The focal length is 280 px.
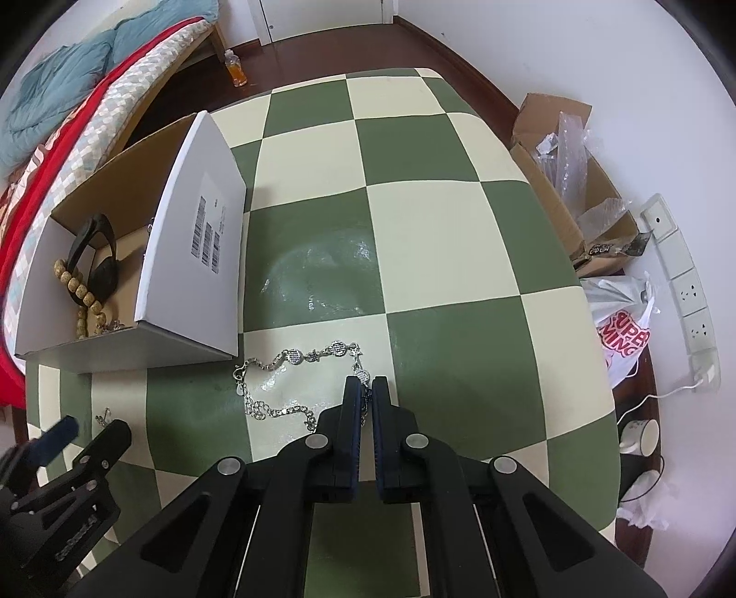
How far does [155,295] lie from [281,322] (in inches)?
2.81

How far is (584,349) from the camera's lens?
127mm

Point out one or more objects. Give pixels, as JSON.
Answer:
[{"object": "silver chain", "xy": [295, 357]}]

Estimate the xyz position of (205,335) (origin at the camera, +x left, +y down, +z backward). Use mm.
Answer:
(68, 9, -106)

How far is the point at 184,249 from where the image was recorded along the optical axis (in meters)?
0.10

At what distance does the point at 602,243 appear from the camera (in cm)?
45.1

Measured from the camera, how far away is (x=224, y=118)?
0.20 metres

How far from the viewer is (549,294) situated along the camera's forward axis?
0.14 m

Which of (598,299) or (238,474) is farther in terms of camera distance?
(598,299)

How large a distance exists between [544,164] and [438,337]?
70.4cm

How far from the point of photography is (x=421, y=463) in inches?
2.81

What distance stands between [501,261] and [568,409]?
9.1 cm

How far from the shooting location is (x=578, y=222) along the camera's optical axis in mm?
527

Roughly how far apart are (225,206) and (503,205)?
0.17m

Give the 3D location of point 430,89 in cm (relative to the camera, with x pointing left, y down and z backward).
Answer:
(-6.0, -20.7, -19.8)

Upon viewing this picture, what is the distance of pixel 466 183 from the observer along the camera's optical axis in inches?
6.35

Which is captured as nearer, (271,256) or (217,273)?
(217,273)

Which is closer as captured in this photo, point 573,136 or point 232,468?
point 232,468
